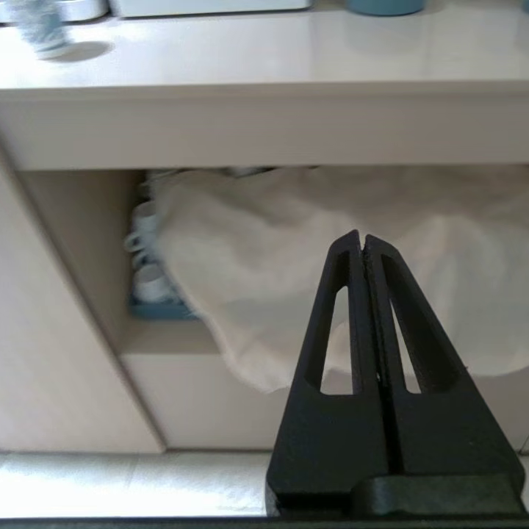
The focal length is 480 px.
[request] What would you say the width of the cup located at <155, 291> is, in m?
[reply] 0.070 m or so.
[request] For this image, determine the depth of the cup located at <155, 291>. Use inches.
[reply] I'd estimate 34.6 in.
